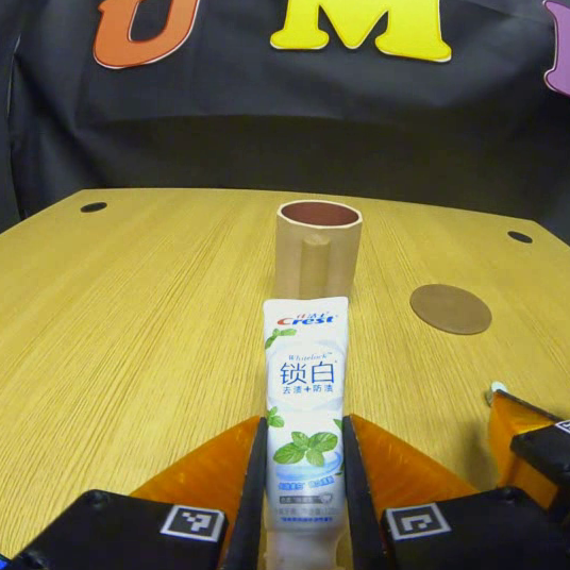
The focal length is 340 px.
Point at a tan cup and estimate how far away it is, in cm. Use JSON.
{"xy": [303, 265], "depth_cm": 27.3}
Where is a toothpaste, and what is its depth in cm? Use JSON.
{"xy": [303, 321], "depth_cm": 14.1}
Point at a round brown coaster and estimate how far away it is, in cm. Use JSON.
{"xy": [445, 305], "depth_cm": 33.6}
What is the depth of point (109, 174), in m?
0.620
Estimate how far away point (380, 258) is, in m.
0.422
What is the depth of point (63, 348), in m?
0.234
